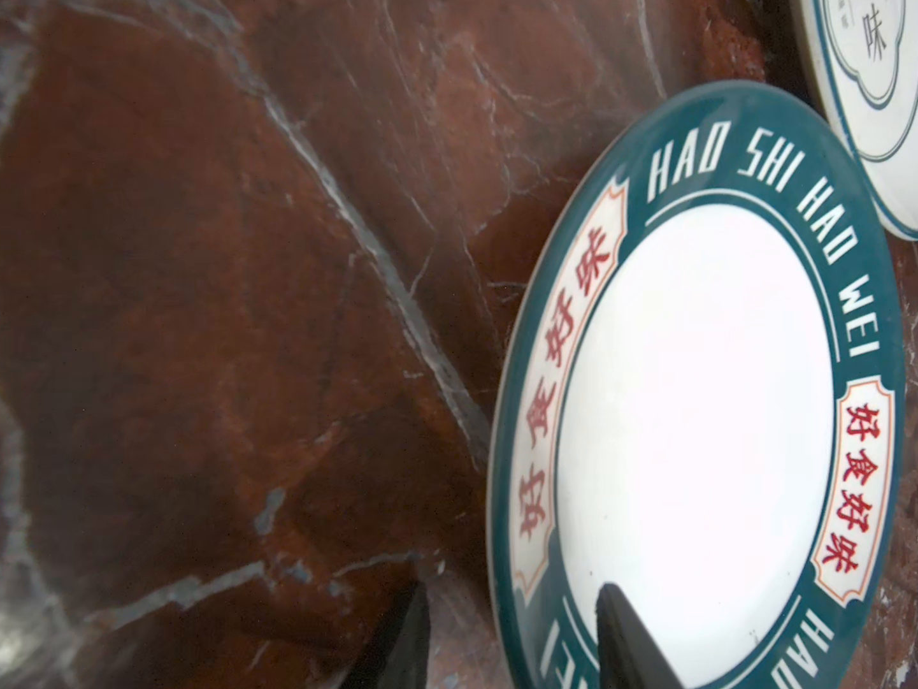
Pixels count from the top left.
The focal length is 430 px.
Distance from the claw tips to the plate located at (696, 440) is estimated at 0.08 metres.
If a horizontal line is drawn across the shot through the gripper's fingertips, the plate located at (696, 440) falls above it.
